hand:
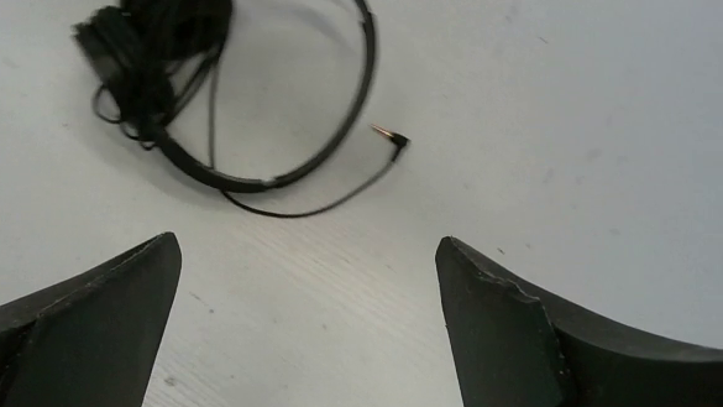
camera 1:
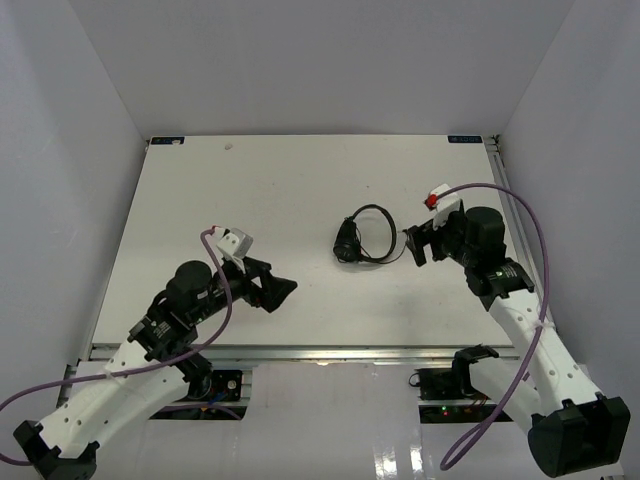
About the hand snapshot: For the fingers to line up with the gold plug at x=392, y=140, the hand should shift 51 mm right.
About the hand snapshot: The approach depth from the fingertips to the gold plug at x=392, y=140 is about 167 mm.
